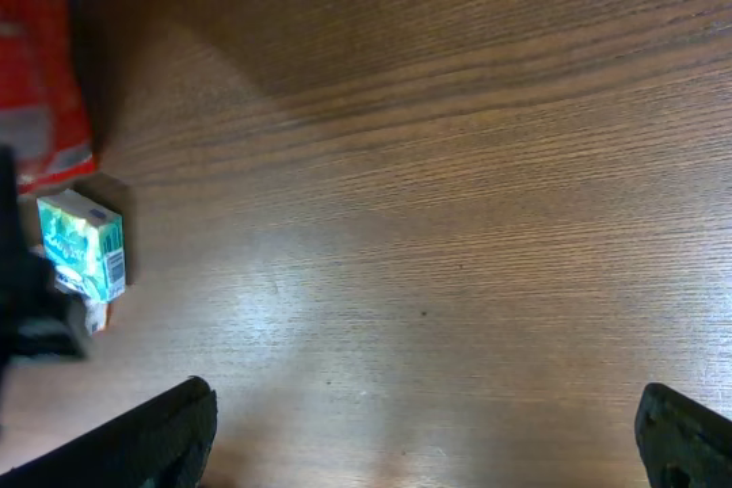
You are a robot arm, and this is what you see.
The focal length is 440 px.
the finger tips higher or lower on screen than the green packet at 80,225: Lower
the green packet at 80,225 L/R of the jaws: Left
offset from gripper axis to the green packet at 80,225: Left by 25.0 cm / down by 4.8 cm
